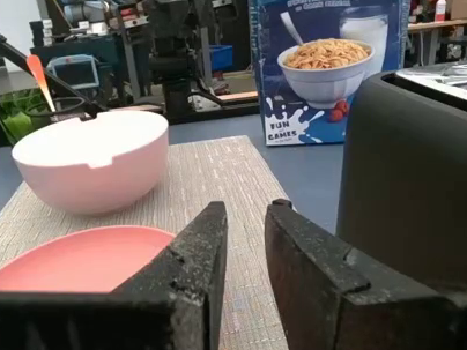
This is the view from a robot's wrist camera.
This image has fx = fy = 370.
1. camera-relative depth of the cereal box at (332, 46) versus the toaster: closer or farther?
Farther.
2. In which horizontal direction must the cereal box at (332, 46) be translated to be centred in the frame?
Left.
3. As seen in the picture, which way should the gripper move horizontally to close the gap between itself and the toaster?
Right.
